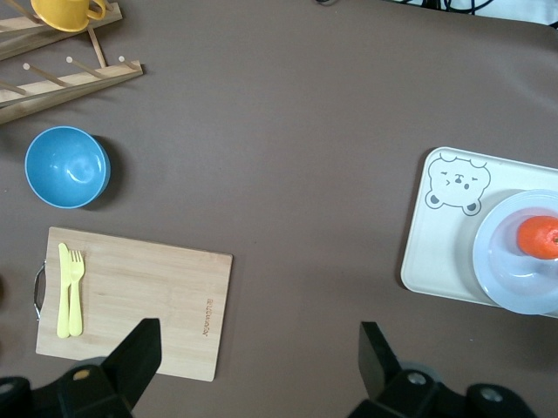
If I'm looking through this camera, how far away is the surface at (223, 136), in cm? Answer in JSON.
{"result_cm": 60.2}
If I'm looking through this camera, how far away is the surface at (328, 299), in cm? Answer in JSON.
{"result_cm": 62.2}
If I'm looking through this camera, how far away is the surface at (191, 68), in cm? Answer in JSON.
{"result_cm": 59.3}
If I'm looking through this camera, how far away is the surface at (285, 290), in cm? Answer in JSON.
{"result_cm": 62.0}
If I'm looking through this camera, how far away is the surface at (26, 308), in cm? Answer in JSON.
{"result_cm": 62.1}
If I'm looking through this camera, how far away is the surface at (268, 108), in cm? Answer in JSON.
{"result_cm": 59.9}
